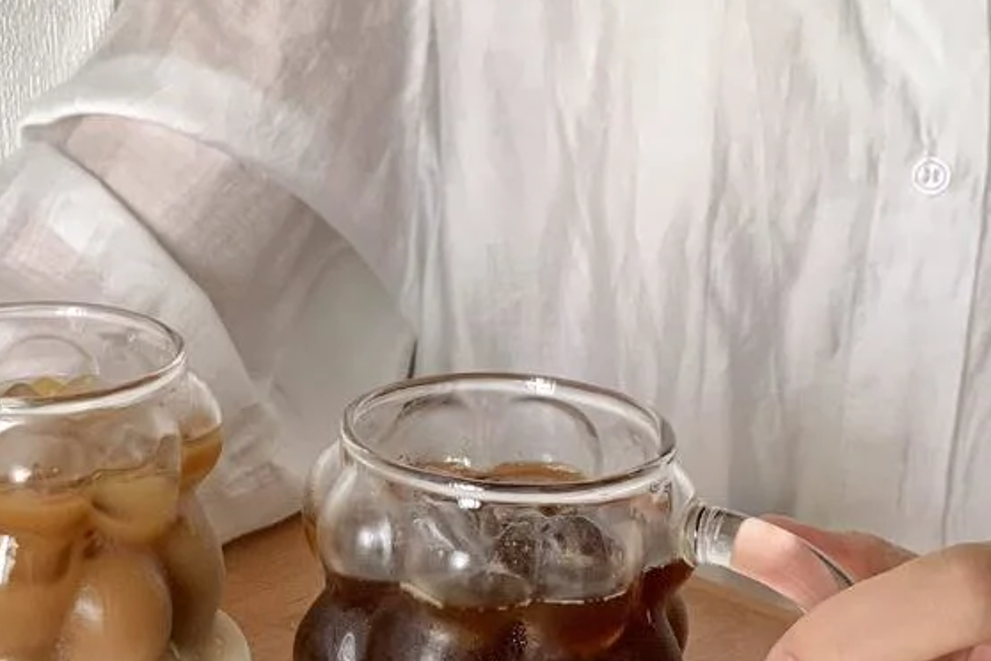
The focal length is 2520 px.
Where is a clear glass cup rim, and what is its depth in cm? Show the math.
Location: (515, 489)
Opposite edges: (341, 429), (675, 450)
Apparent size = √((675 − 341)² + (450 − 429)²) = 335 px
Real size ≈ 7.4 cm
Distance from the camera = focal length × real size / apparent size = 2520 × 7.4 / 335 = 55.7 cm
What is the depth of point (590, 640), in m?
0.555
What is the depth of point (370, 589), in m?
0.571
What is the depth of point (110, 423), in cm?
60.4
